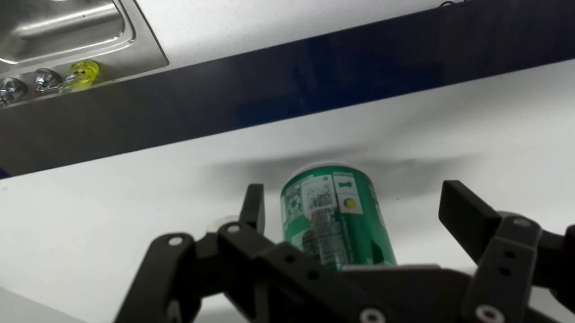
From where the camera sits, does point [315, 158] lie nearer than point [224, 19]? Yes or no?
yes
What's the depth of the white shelf at [112, 211] in this frame? Report lengths in cm. Tell me briefly.
Roughly 20.3 centimetres from the viewpoint.
Is point [347, 32] nearer the camera than point [485, 296], or is it the reverse? Tell me briefly.
Looks like point [485, 296].
Please determine whether point [371, 173] is closer to the camera than point [337, 303]. Yes or no?
no
what's the real distance point [24, 110] to the white shelf at [112, 211]
Report lengths in cm. Answer in a sentence.
They're about 9.6 centimetres apart.
